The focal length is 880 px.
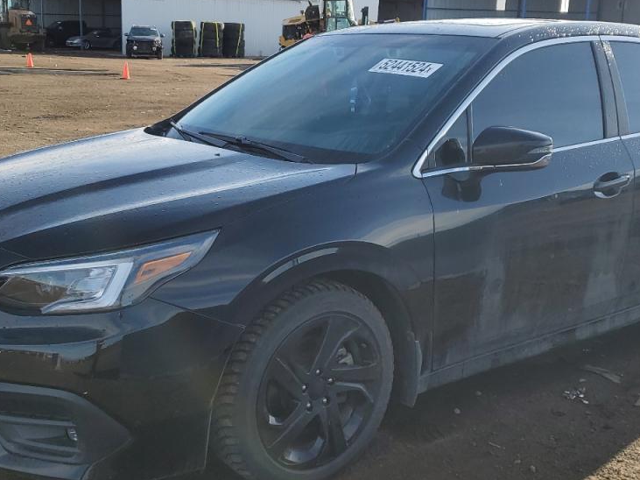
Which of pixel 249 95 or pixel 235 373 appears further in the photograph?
pixel 249 95

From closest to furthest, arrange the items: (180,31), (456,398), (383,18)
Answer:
(456,398) → (180,31) → (383,18)

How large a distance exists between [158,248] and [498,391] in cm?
209

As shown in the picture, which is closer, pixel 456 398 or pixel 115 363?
pixel 115 363

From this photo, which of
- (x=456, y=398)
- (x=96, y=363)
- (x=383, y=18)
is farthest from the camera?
(x=383, y=18)

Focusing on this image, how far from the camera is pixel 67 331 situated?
267 cm

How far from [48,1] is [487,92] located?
62004mm

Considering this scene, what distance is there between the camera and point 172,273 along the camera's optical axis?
9.10 ft

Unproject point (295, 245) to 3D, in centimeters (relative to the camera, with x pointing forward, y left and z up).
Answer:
(297, 8, -2)

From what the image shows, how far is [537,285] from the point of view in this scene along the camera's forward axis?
376 cm

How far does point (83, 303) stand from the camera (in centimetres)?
271

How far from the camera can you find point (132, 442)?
2.74m

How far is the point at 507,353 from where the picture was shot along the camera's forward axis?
3.76 metres

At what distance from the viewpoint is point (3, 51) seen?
45.6 meters

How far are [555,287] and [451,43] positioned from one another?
46.2 inches

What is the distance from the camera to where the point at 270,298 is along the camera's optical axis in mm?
2930

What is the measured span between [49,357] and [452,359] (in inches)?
63.8

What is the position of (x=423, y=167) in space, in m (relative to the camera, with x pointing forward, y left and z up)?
(3.39, -0.40, 0.28)

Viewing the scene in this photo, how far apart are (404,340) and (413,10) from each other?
5553cm

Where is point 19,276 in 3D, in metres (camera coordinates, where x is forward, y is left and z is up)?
(2.74, 0.94, -0.11)

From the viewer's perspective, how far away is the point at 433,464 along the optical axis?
347 cm

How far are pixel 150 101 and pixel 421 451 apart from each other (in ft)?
54.8

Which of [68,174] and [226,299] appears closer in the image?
[226,299]
